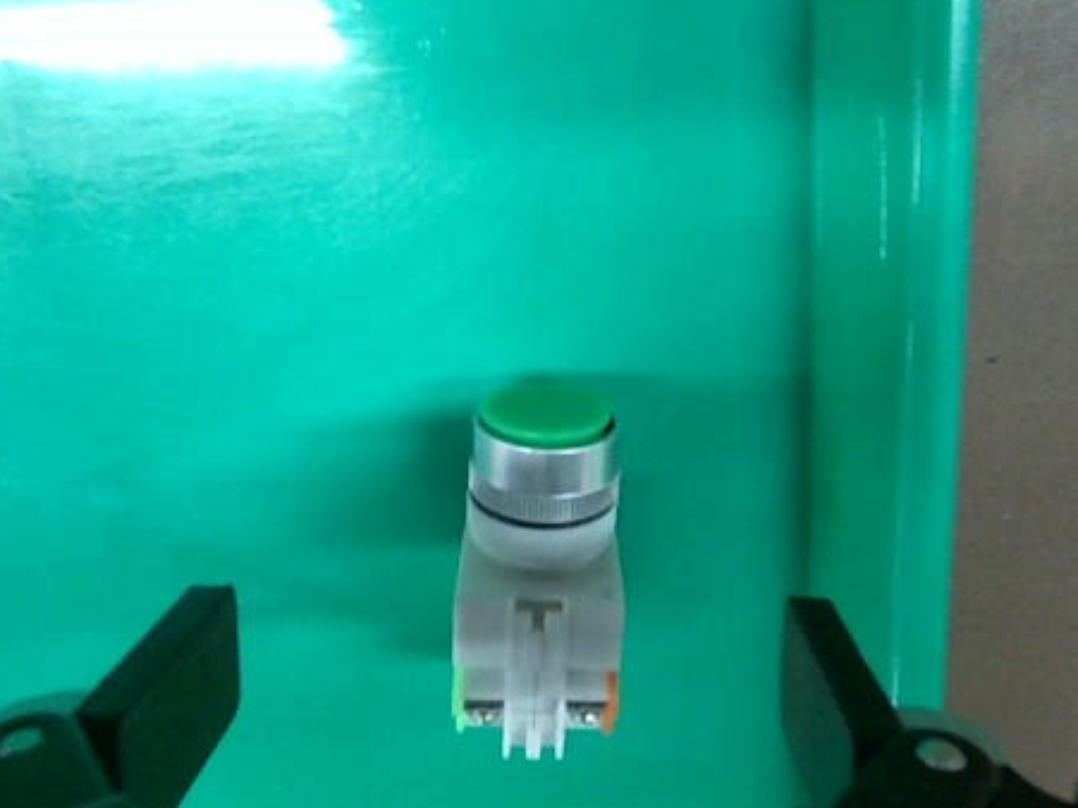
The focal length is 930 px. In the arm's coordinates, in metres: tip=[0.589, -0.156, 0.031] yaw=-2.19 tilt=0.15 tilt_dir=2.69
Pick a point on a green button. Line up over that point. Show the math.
Green button: at (541, 574)
Spot straight below the gripper: (511, 649)
Gap right in the picture ≈ 0.005 m
Gap up in the picture ≈ 0.013 m
Picture right, in the arm's axes = (cos(yaw), sin(yaw)) = (cos(-2.19), sin(-2.19)) = (-0.580, -0.814)
Picture up, in the arm's axes = (-sin(yaw), cos(yaw)) = (0.814, -0.580)
Move = gap right × picture right + gap up × picture up = 0.005 × (-0.580, -0.814) + 0.013 × (0.814, -0.580) = (0.008, -0.012) m
Goal = tip + move = (0.589, -0.156) + (0.008, -0.012) = (0.597, -0.168) m
Length of the move = √(0.008² + (-0.012)²) = 0.014 m
Lined up to begin with (within 0.02 m)? 0.014 < 0.02, so yes
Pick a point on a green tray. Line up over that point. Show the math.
Green tray: at (84, 266)
Spot straight below the gripper: (511, 649)
Gap right in the picture ≈ -0.082 m
Gap up in the picture ≈ 0.065 m
Picture right, in the arm's axes = (cos(yaw), sin(yaw)) = (cos(-2.19), sin(-2.19)) = (-0.580, -0.814)
Picture up, in the arm's axes = (-sin(yaw), cos(yaw)) = (0.814, -0.580)
Move = gap right × picture right + gap up × picture up = -0.082 × (-0.580, -0.814) + 0.065 × (0.814, -0.580) = (0.100, 0.029) m
Goal = tip + move = (0.589, -0.156) + (0.100, 0.029) = (0.689, -0.127) m
Length of the move = √(0.100² + 0.029²) = 0.104 m
Lined up to begin with (within 0.02 m)? 0.104 ≥ 0.02, so no
